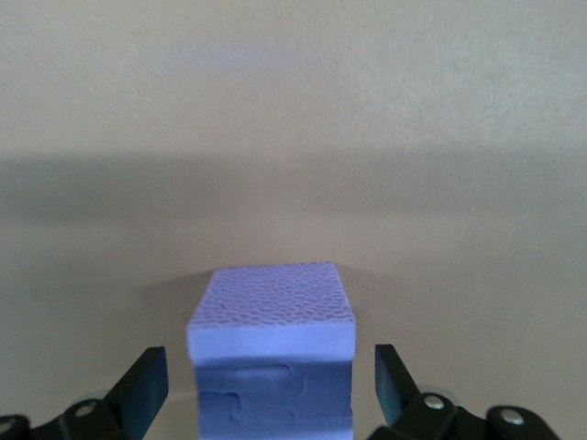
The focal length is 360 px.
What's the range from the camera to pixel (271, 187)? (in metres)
The depth is 0.169 m.
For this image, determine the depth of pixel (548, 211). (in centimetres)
Estimated at 17.5 cm.
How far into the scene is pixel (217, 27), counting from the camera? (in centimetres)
Pixel (217, 27) sits about 15.1 cm away.
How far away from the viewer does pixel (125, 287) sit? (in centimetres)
Around 18.0 cm.
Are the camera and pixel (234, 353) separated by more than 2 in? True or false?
True
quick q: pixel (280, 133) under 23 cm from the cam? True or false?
True
